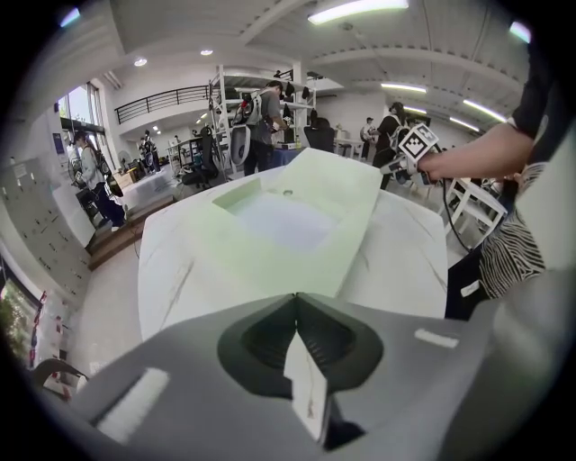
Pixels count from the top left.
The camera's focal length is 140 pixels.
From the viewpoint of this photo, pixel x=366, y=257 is 21.2 cm away.
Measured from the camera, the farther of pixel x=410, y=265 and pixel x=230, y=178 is pixel x=230, y=178.
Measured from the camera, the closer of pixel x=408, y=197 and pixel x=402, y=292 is pixel x=402, y=292.
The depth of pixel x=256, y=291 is 17.4 cm.
